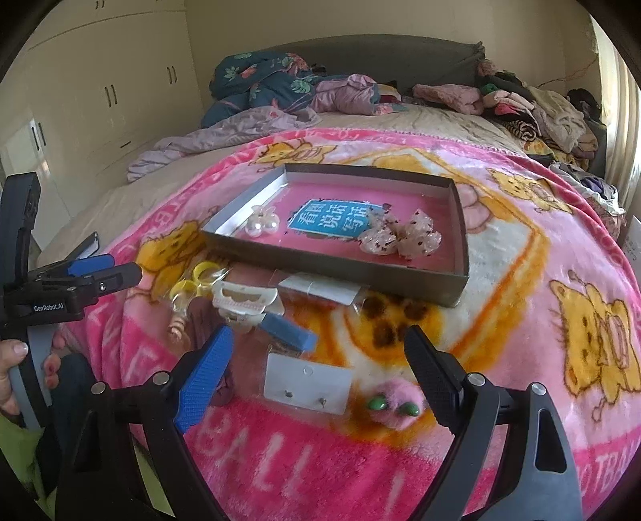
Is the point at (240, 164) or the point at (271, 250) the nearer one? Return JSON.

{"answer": "point at (271, 250)"}

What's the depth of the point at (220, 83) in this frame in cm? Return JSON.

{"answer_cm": 107.6}

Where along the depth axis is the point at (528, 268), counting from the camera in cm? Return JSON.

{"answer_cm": 22.0}

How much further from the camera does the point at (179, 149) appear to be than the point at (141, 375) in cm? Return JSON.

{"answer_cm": 69.7}

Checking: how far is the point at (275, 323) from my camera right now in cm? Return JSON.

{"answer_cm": 18.6}

